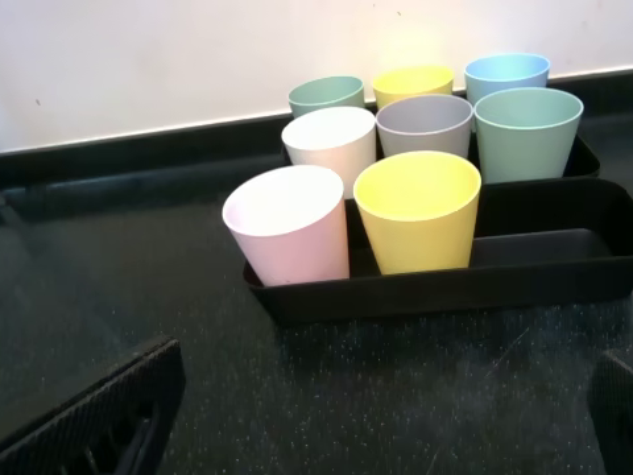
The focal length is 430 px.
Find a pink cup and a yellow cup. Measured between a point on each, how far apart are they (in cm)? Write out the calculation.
Pink cup: at (284, 209), depth ≈ 31.3 cm
Yellow cup: at (416, 190), depth ≈ 32.0 cm
Difference in the image plane ≈ 9.8 cm
Depth difference = 32.0 - 31.3 = 0.7 cm
Total distance = sqrt(difference in the image plane^2 + depth difference^2) = sqrt(9.8^2 + 0.7^2) = 9.8 cm
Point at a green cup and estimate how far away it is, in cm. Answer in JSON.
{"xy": [526, 116], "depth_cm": 37.1}
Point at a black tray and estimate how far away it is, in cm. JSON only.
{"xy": [567, 238], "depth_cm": 33.0}
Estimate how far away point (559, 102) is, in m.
0.349
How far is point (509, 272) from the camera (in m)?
0.264
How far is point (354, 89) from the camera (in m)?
0.446
